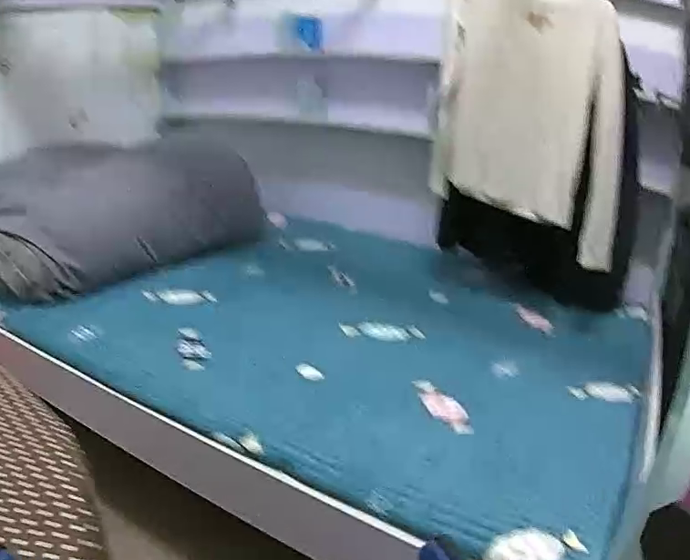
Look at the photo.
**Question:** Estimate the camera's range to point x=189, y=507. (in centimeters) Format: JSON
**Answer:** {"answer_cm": 119.6}

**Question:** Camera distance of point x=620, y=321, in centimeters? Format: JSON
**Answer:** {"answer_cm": 139.4}

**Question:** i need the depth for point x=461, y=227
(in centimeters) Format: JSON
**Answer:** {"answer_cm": 154.1}

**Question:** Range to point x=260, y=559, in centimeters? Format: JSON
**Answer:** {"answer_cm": 107.6}

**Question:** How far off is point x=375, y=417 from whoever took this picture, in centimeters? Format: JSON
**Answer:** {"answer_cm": 89.5}

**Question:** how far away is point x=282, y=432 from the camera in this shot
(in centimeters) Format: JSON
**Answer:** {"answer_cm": 83.5}

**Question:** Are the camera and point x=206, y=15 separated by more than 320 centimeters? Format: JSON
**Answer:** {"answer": false}

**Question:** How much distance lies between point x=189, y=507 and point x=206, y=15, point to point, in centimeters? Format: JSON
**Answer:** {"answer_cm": 182.8}

